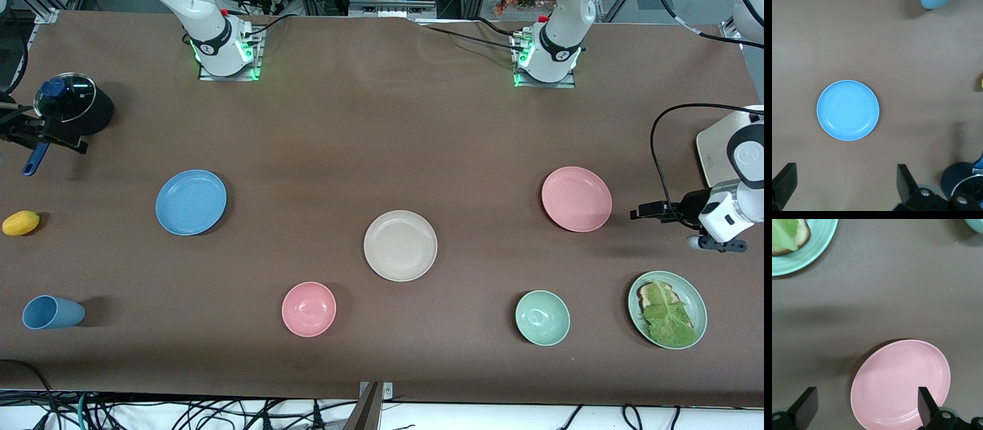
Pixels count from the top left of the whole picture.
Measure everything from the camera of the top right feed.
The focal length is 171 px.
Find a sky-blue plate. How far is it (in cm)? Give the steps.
Position in the image: (848, 110)
Edge pixels: (816, 110), (879, 110)
Apparent size = 879 - 816 = 63 px
Actual size: about 20.2 cm
Distance from the camera = focal length * actual size / apparent size = 171 * 20.2 / 63 = 54.8 cm
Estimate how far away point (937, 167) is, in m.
0.604
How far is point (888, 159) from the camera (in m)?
0.600
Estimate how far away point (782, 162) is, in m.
0.609
